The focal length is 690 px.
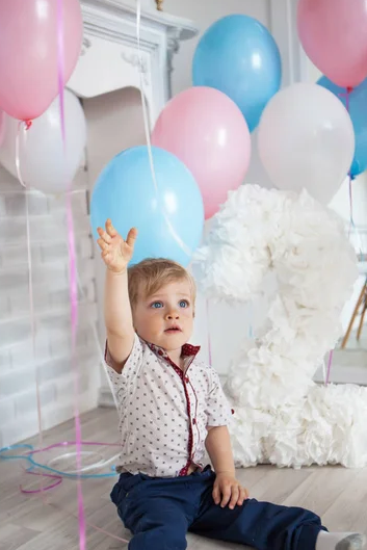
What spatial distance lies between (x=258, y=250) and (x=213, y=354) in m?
1.03

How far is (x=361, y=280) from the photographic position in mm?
2680

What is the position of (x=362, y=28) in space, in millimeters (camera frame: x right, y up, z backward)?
(478, 659, -1862)

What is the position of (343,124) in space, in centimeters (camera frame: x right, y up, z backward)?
(43, 40, -186)

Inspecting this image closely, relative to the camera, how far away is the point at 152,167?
155 cm

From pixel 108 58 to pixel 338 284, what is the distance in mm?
1039

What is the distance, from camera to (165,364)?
4.72ft

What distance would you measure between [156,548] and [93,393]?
4.51 feet

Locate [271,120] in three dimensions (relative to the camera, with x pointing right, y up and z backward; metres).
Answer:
(0.24, 0.43, -1.91)

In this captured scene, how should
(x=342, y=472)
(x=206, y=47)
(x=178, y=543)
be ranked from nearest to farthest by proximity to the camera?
1. (x=178, y=543)
2. (x=342, y=472)
3. (x=206, y=47)

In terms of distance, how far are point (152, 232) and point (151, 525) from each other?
0.64 meters

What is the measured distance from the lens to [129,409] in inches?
56.0

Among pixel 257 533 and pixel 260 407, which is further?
pixel 260 407

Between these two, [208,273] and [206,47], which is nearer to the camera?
[208,273]

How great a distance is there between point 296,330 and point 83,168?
110 centimetres

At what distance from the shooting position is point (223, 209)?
5.94 ft

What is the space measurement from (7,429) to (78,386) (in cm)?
39

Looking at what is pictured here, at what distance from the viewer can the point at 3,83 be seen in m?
1.45

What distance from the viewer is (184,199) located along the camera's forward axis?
1614 mm

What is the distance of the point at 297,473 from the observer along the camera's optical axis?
5.79 feet

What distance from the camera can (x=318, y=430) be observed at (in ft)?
5.84

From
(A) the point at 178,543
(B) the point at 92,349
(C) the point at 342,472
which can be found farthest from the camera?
(B) the point at 92,349
